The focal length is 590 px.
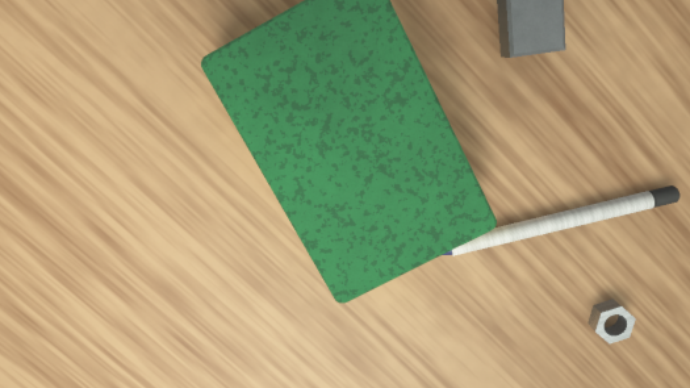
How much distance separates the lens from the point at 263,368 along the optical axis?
10.90 inches

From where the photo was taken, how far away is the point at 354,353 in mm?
276

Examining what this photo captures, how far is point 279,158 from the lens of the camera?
220 millimetres

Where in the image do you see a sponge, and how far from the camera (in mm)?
(351, 136), 219 mm

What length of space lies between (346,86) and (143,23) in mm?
90

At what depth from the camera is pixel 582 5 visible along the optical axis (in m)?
0.242

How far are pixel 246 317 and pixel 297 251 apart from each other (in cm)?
4.0

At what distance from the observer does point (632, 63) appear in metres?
0.248

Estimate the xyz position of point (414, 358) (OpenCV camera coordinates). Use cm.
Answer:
(3.2, 7.7, 27.8)

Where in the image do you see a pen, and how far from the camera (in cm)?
[571,218], 25.5 cm

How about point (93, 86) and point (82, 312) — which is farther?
point (82, 312)

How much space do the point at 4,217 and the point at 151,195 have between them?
0.214 feet

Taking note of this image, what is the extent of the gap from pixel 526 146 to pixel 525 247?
46 millimetres

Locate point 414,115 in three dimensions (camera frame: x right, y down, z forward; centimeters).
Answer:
(2.5, -2.9, 21.8)

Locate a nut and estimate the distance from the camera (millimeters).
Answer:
(618,328), 272 millimeters

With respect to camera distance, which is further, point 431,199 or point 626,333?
point 626,333

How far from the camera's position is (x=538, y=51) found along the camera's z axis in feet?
0.757

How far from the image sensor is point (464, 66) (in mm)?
246

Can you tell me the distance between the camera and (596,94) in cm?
25.0

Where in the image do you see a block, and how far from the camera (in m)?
[531,13], 0.227 m
